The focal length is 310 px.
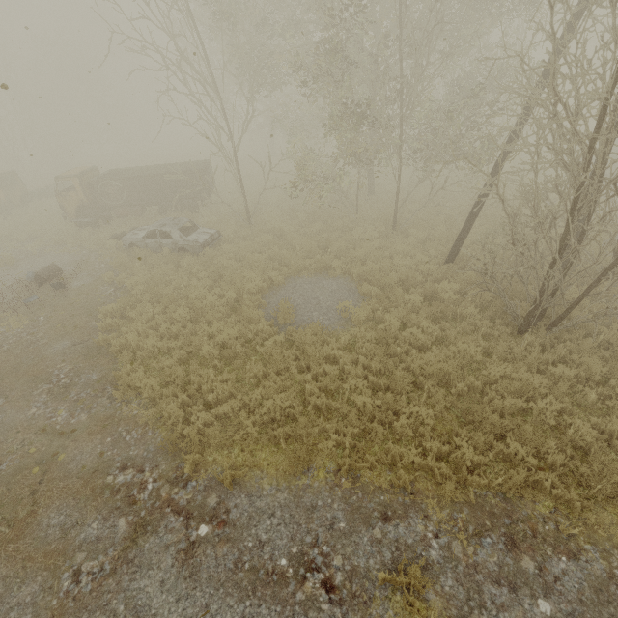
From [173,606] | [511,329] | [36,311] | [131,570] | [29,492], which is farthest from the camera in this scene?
[36,311]

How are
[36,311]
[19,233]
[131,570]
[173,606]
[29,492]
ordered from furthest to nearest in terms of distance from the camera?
[19,233]
[36,311]
[29,492]
[131,570]
[173,606]

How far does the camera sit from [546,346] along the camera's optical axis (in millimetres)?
7672

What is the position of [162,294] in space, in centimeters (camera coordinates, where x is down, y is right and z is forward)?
(-49, -509, 1076)

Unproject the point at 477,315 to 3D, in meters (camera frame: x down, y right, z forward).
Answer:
(0.18, 4.81, 8.81)

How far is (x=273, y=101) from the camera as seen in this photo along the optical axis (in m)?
27.3

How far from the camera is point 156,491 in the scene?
223 inches

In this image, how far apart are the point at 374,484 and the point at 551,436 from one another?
3367 mm

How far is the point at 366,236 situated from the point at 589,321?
8105 millimetres

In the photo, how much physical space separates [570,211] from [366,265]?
20.2 feet

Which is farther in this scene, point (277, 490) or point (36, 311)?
point (36, 311)

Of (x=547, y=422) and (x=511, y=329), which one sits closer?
(x=547, y=422)

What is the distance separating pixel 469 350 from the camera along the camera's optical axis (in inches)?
295

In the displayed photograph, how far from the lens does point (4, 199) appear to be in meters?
20.1

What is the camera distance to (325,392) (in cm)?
723

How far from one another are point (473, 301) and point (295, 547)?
8.01 meters

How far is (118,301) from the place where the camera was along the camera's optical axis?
32.5 ft

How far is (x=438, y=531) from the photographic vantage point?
488 cm

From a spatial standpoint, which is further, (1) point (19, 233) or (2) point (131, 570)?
(1) point (19, 233)

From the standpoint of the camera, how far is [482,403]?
6688mm

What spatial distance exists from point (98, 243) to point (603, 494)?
2000 centimetres

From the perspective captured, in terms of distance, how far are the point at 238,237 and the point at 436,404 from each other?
11.8 m

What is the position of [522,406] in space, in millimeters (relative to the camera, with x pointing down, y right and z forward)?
(2011, 4432, 6402)
